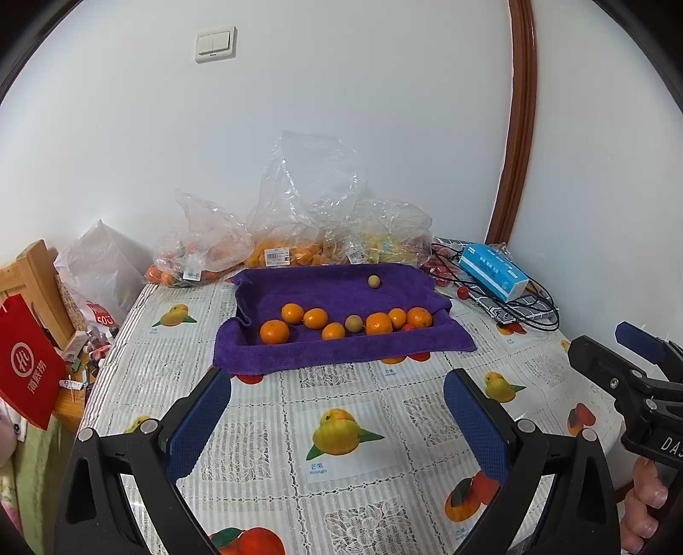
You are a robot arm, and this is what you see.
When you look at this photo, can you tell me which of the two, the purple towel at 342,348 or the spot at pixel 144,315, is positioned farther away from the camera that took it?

The spot at pixel 144,315.

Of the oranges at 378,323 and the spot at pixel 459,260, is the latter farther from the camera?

Yes.

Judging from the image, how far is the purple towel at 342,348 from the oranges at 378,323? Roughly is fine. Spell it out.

Three inches.

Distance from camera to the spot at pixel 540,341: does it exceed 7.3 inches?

Yes.

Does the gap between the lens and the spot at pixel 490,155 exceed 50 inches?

No.

